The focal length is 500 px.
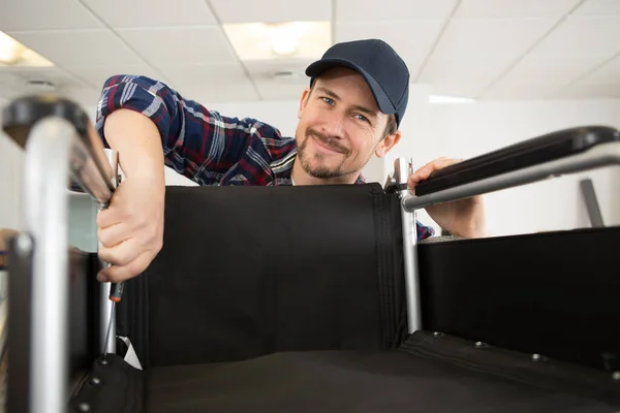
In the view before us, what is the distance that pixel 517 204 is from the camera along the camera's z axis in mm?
4309

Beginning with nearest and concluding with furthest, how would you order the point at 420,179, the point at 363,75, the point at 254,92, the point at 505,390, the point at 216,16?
the point at 505,390
the point at 420,179
the point at 363,75
the point at 216,16
the point at 254,92

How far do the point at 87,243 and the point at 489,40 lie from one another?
348 centimetres

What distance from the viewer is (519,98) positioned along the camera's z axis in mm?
4309

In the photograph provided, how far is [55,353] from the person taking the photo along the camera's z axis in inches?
12.0

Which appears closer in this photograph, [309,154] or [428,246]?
[428,246]

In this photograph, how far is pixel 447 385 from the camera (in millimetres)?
610

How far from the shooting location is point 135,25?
8.94 feet

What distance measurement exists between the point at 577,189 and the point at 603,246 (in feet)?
13.8

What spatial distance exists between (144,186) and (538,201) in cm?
429

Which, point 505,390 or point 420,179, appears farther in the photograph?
point 420,179

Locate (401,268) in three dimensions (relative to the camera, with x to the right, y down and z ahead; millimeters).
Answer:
(168, 115, 919)

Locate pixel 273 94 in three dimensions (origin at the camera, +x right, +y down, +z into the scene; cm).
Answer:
(-30, -92, 409)

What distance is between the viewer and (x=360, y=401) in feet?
1.83

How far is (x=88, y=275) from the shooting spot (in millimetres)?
714

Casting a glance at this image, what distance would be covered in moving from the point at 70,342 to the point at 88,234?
13.4ft

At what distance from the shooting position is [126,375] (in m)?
0.66

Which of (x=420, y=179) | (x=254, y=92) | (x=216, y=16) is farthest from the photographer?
(x=254, y=92)

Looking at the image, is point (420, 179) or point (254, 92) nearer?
point (420, 179)

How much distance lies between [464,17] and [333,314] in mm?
2305

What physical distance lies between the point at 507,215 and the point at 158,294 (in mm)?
3984

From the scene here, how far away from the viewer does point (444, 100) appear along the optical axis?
4371 mm

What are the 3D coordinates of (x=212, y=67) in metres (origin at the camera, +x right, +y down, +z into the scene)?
(-0.67, -0.95, 3.42)
